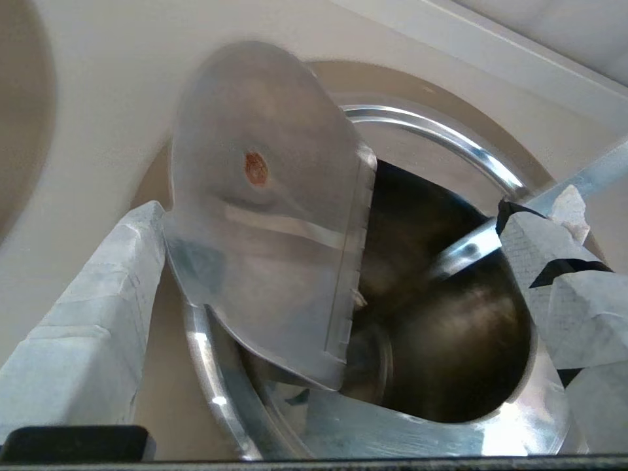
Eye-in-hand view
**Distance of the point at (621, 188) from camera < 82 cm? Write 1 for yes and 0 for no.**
1

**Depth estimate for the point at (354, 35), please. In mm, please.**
The point at (354, 35) sits about 279 mm away.

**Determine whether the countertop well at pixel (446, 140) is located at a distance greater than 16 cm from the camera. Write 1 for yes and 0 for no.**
1

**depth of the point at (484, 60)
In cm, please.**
Around 31.4 cm.

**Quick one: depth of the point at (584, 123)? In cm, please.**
Somewhere near 34.9 cm.

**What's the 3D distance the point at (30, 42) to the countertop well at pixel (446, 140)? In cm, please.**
Close to 22.9 cm.

